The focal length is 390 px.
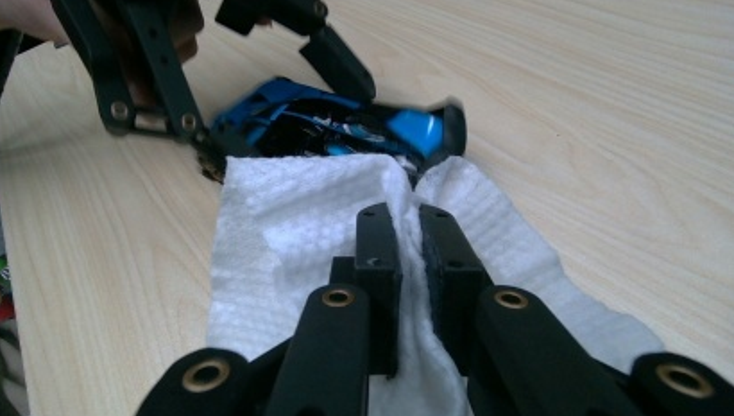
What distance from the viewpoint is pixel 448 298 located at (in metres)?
0.08

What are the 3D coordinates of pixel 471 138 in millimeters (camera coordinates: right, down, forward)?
(54, -36, 201)

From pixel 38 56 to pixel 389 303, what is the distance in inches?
18.71

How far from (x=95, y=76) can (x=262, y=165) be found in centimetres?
6.4

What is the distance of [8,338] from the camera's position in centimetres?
29.1

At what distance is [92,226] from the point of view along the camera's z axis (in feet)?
0.70

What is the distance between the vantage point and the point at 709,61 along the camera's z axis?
20.2 cm

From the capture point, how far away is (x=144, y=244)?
198mm

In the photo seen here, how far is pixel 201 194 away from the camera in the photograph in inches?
8.39

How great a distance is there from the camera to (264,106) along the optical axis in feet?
0.62

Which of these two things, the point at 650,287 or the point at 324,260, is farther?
the point at 650,287

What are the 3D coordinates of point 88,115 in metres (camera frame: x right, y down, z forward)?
(-0.209, -0.069, 0.287)

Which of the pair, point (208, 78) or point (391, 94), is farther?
point (208, 78)

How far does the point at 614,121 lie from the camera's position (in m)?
0.19

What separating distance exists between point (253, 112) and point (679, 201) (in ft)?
0.63

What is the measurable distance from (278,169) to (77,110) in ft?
0.87

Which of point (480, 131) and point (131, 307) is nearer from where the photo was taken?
point (131, 307)

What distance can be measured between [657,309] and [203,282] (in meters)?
0.18

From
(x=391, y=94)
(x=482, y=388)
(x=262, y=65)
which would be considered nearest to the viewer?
(x=482, y=388)

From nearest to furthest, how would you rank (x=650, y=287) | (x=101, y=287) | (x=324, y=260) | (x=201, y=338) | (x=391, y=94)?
(x=324, y=260), (x=650, y=287), (x=201, y=338), (x=101, y=287), (x=391, y=94)

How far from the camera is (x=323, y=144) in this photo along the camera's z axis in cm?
17.7

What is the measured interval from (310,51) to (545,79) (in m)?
0.13

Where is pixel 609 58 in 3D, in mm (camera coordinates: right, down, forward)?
(136, -84, 218)
